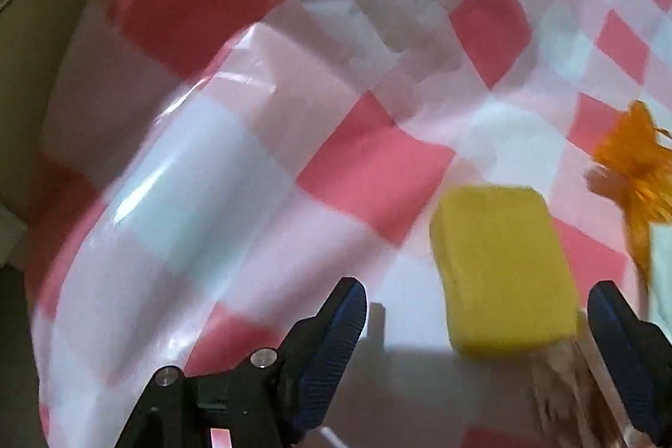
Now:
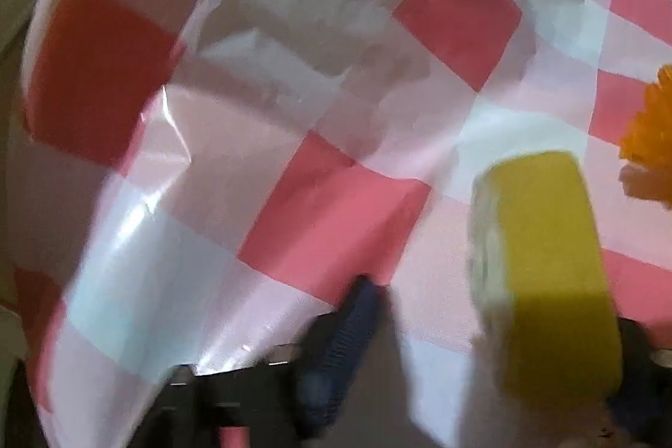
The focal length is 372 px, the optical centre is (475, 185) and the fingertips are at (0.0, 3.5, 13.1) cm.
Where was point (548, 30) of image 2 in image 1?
[548, 51]
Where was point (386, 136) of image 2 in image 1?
[420, 109]
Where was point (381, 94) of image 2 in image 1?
[423, 75]
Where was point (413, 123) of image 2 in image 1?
[441, 103]
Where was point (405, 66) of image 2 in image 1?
[445, 58]
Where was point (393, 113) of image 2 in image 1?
[427, 94]
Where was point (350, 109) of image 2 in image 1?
[399, 82]
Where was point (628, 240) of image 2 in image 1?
[587, 223]
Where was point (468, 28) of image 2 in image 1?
[494, 38]
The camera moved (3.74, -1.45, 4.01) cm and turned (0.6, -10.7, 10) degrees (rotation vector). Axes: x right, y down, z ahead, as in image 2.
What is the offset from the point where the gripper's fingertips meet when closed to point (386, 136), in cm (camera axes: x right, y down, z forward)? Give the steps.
Same point in image 1: (420, 109)
Lens distortion: small
Without the rotation = (420, 109) rotated by (-0.6, 10.7, -10) degrees = (478, 119)
Parallax in x = 478 - 386 = 92 px
Pixels from centre = 478 - 475 = 3 px
Depth = (focal length * move right - pixels from centre * move ahead) / parallax = (372 * 3.74 - 3 * 4.01) / 92 = (1391.28 - 12.03) / 92 = 1379.25 / 92 = 15.0 cm
Right of the camera = (x - centre x) * depth / focal length = (386 - 475) * 15.0 / 372 = -3.6 cm
Down from the camera = (y - centre y) * depth / focal length = (136 - 185) * 15.0 / 372 = -2.0 cm
From the fingertips = (right, down, depth) - fingertips = (-3.6, -2.0, 15.0) - (0.0, 3.5, 13.1) = (-3.6, -5.5, 1.9) cm
Between the fingers? no
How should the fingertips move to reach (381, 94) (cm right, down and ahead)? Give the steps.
Same point in image 1: (423, 75)
Lens distortion: small
Without the rotation = (423, 75) rotated by (-0.6, 10.7, -10) degrees = (475, 85)
Parallax in x = 475 - 381 = 94 px
Pixels from centre = 475 - 475 = 0 px
Depth = (focal length * move right - pixels from centre * move ahead) / parallax = (372 * 3.74 - 0 * 4.01) / 94 = (1391.28 - 0) / 94 = 1391.28 / 94 = 14.8 cm
Right of the camera ≈ -3.9 cm
Down from the camera ≈ -3.8 cm
From the fingertips = (right, down, depth) - fingertips = (-3.9, -3.8, 14.8) - (0.0, 3.5, 13.1) = (-3.9, -7.3, 1.7) cm
Between the fingers? no
